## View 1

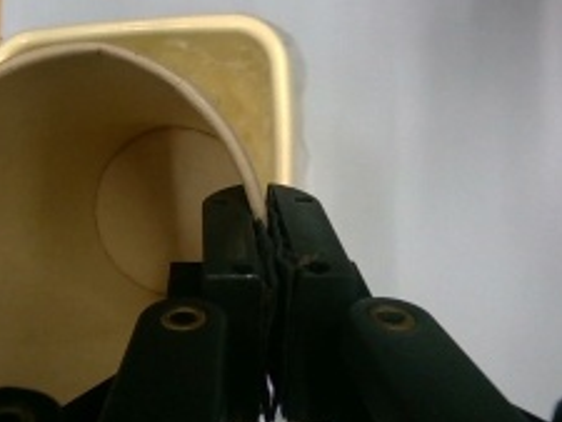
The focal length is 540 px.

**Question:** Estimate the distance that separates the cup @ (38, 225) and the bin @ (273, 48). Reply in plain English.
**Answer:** roughly 14.5 centimetres

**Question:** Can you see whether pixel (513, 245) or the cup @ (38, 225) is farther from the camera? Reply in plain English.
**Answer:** The more distant is pixel (513, 245).

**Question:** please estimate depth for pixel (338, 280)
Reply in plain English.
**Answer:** I'd estimate 8.1 centimetres.

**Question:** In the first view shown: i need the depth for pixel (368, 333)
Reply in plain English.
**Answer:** About 7.2 centimetres.

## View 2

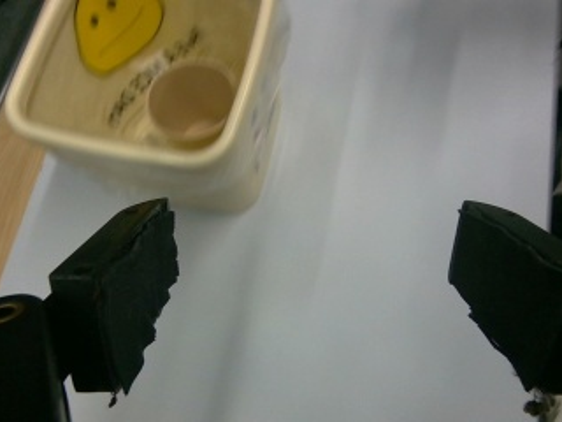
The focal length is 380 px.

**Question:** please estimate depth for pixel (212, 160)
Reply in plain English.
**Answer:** About 22.8 centimetres.

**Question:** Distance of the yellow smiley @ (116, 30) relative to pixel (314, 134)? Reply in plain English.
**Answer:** About 20.0 centimetres, straight-line.

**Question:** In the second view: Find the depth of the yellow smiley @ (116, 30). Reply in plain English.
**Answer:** I'd estimate 32.0 centimetres.

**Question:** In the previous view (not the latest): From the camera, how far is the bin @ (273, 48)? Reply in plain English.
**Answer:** Somewhere near 25.0 centimetres.

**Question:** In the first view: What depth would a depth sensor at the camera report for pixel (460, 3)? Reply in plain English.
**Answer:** About 39.0 centimetres from the camera.

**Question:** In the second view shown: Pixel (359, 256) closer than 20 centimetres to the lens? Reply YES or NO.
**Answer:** NO

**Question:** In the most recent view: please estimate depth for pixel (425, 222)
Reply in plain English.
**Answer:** 35.3 centimetres.

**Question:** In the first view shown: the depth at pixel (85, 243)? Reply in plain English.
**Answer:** Maybe 16.6 centimetres.

